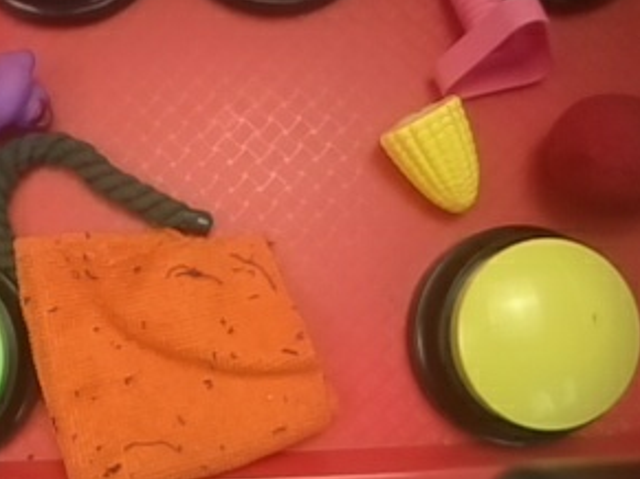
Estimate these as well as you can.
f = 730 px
Give a pixel on the small yellow ridged cone-shaped toy, and its distance along the optical axis in metres.
x=436, y=152, 0.294 m
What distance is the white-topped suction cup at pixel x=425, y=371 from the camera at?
I can't find the white-topped suction cup in this picture.
How far does the camera sit from the point at x=216, y=146?
0.303 m.
Do you have the pale yellow dome button in sight?
Yes.
red plastic tray visible?
Yes.
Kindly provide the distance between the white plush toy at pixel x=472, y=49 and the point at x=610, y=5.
I can't spot any white plush toy.
Are the camera and the point at x=75, y=115 more than 0.7 m apart?
No.
